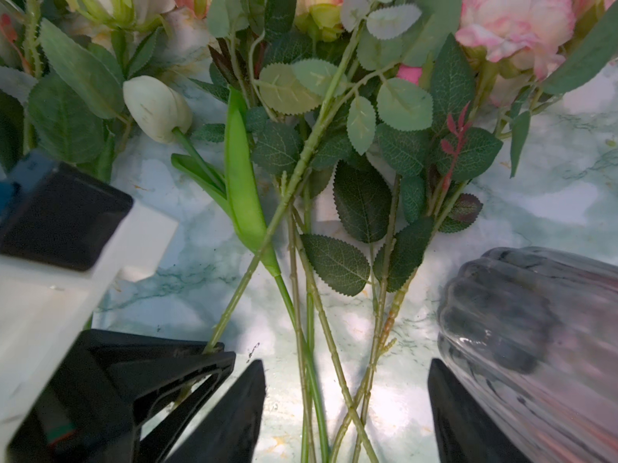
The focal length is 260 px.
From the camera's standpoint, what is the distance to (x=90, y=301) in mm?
103

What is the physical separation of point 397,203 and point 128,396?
0.17m

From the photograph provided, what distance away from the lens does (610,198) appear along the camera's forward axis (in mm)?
169

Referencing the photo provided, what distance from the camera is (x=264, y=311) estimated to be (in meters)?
0.20

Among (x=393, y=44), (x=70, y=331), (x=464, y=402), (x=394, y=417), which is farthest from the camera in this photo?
(x=394, y=417)

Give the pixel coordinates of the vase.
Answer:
(556, 340)

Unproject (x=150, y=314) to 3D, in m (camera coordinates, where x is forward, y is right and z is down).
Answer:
(0.213, -0.118, 0.059)

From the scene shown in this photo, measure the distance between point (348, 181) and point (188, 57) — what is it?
16.4 centimetres

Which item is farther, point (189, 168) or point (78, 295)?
point (189, 168)

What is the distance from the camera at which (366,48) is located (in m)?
0.15

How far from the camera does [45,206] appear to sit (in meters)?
0.09

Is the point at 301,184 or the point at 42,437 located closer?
the point at 42,437

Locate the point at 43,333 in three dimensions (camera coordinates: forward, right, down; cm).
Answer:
(9.7, -8.6, 3.1)

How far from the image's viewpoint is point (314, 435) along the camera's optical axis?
191 millimetres

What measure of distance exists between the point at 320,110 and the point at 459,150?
89mm

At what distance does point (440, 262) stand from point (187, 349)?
0.18 meters

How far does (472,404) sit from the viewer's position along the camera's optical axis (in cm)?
6.6

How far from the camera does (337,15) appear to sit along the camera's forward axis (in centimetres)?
16.5
